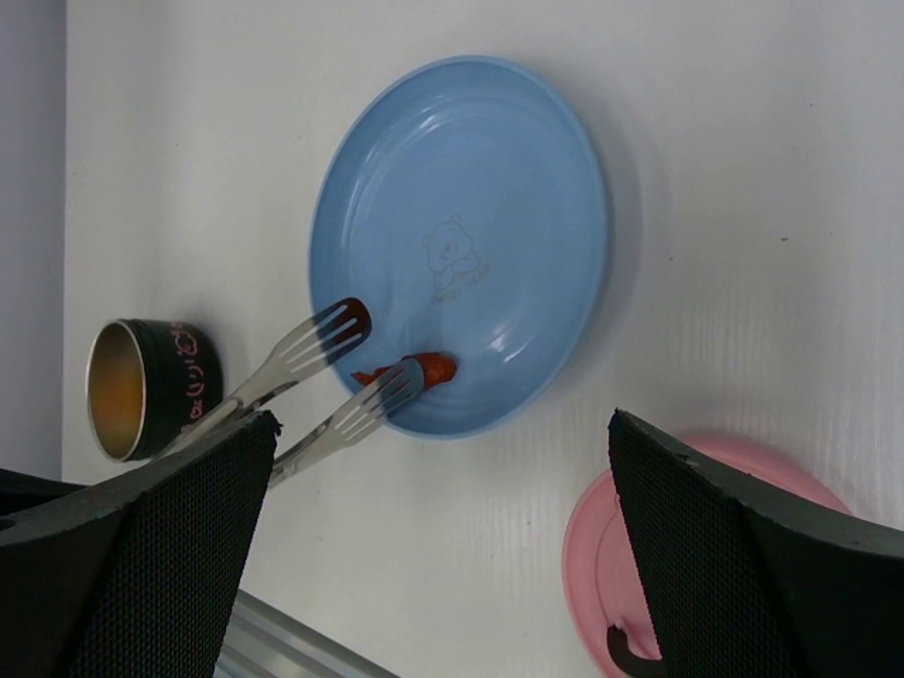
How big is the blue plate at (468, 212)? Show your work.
True size ≈ 19.4 cm
Opposite edges: (422, 434), (496, 60)
Apparent size = √((496 - 422)² + (434 - 60)²) = 381 px
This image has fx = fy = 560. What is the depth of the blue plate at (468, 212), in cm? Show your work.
Depth = focal length × true size / apparent size = 560 × 19.4 / 381 = 28.5 cm
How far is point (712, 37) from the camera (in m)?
0.231
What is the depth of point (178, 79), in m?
0.521
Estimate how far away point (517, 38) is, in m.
0.290
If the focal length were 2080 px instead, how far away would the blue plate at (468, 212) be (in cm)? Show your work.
Depth = focal length × true size / apparent size = 2080 × 19.4 / 381 = 105.9 cm
